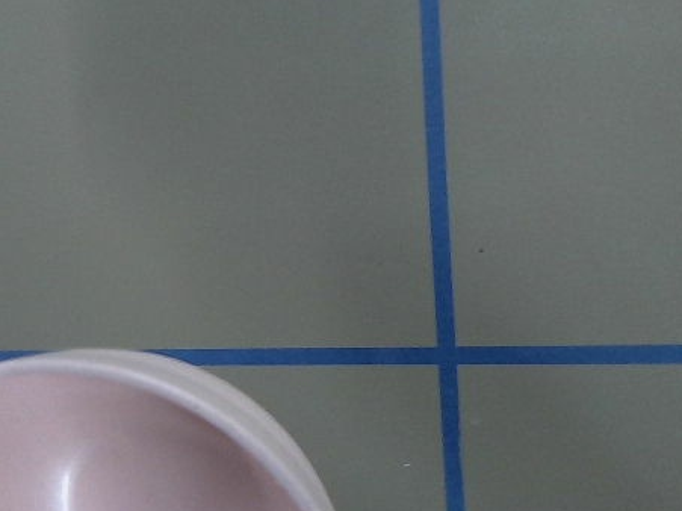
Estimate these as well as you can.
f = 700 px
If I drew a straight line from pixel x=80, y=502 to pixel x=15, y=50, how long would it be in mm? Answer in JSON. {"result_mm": 316}
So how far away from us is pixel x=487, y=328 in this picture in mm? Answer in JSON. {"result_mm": 385}
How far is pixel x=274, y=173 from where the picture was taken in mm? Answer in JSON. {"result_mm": 394}
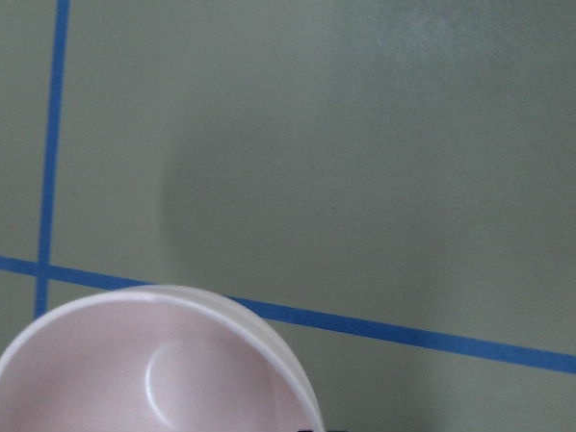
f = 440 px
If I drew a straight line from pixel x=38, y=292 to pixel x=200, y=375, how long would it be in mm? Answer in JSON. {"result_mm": 194}
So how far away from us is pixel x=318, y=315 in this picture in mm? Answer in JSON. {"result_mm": 285}
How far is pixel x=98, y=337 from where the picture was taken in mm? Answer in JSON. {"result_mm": 183}
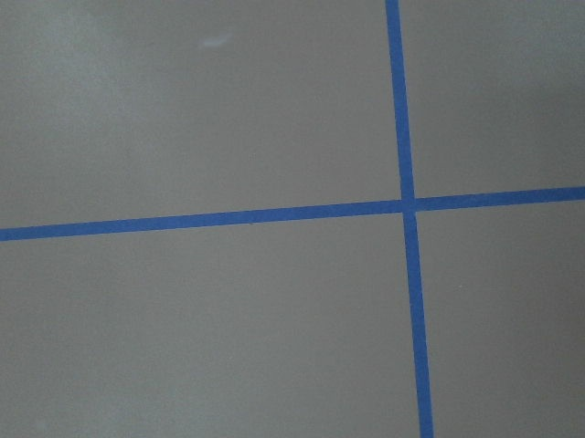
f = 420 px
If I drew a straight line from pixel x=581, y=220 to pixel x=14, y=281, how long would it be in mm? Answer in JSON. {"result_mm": 445}
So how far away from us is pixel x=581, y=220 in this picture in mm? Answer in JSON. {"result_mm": 315}
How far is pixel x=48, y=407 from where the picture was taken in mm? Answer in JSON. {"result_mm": 340}
